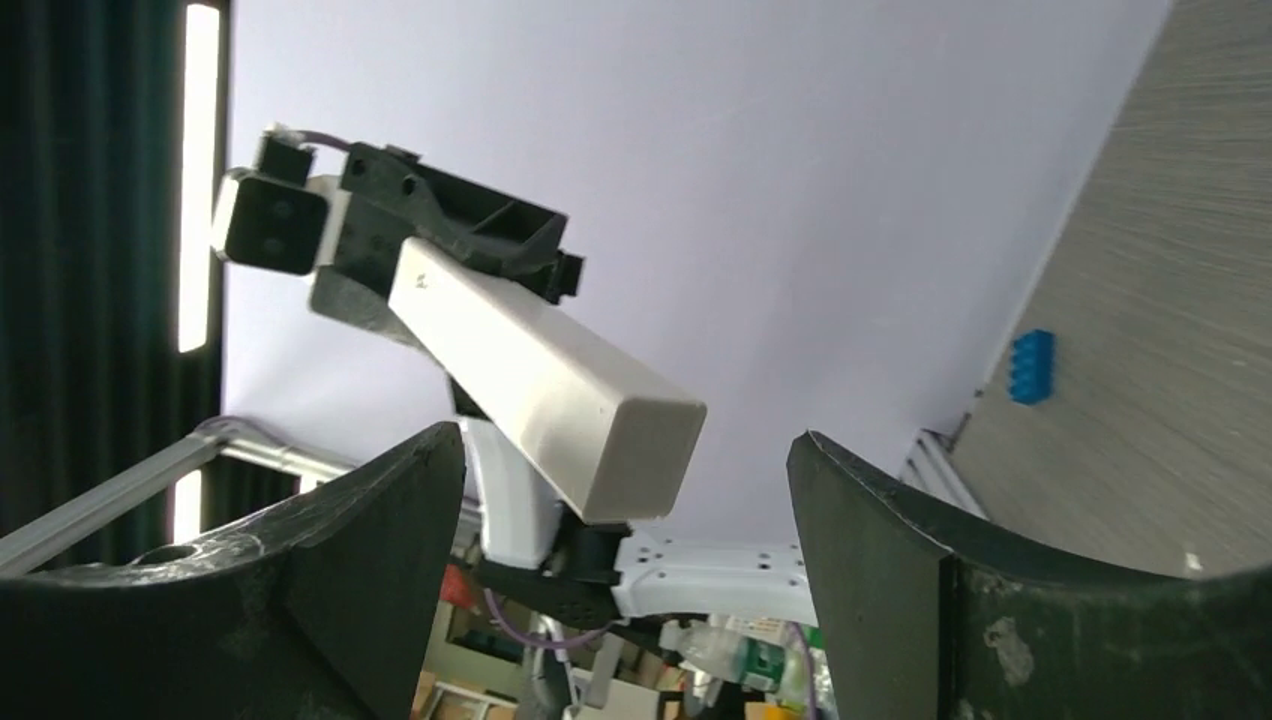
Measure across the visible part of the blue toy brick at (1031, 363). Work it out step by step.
Real span ≈ 6.9 cm
Edges: (1029, 404), (1033, 331)
Span in pixels = √((1033 − 1029)² + (404 − 331)²) = 73 px
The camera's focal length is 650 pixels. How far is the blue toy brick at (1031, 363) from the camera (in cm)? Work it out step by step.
Distance from the camera = focal length × real span ÷ span in pixels = 650 × 6.9 ÷ 73 = 61.4 cm
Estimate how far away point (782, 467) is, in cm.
85.3
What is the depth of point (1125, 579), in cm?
6.2
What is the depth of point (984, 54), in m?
0.658
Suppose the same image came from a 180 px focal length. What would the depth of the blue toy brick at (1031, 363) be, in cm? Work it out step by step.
Distance from the camera = focal length × real span ÷ span in pixels = 180 × 6.9 ÷ 73 = 17.0 cm
